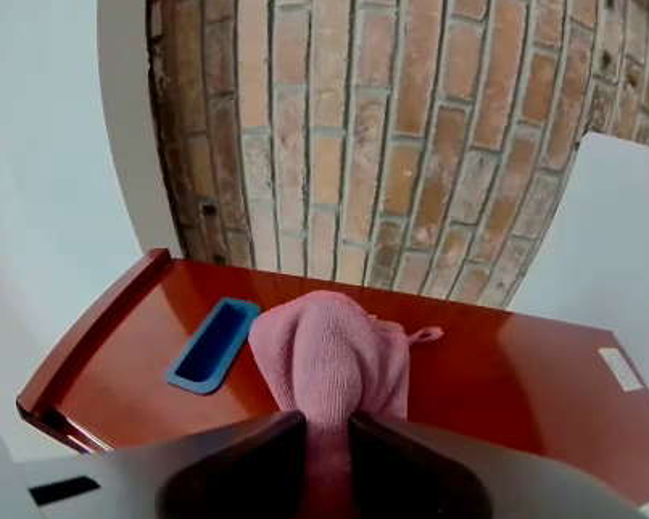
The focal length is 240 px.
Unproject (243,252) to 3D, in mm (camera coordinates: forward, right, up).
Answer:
(508, -171, 17)

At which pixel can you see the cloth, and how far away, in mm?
[329,348], 97 mm

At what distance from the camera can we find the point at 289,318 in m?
0.107

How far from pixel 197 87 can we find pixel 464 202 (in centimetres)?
48.1

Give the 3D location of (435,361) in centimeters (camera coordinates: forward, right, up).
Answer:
(14.7, 7.6, -6.8)

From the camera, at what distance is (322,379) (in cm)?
9.2

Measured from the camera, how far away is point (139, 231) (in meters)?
0.358

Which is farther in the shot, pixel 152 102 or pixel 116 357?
pixel 152 102

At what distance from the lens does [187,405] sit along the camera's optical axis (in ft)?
0.368

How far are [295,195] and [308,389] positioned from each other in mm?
374

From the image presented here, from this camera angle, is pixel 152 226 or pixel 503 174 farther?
pixel 152 226

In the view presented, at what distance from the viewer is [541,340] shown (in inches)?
6.29

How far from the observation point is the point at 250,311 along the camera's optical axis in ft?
0.567

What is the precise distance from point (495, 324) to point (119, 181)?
0.507m

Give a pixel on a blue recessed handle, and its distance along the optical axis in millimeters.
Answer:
(213, 345), 153 millimeters

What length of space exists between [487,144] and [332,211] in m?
0.270

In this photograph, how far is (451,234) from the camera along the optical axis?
39.5 centimetres

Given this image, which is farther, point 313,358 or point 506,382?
point 506,382

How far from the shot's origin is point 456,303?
199 mm
